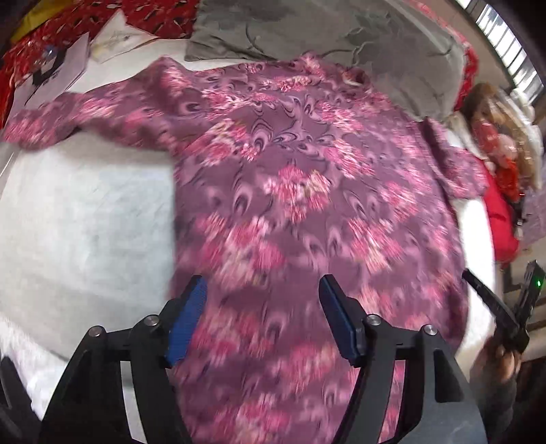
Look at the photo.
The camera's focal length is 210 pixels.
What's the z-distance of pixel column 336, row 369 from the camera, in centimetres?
approx. 13.9 centimetres

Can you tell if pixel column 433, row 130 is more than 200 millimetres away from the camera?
yep

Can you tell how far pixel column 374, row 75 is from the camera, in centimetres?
approx. 27.9 centimetres

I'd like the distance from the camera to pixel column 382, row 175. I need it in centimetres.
approx. 21.4 centimetres

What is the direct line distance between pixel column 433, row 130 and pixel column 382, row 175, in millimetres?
approx. 235 millimetres

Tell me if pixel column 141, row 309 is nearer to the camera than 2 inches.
nope

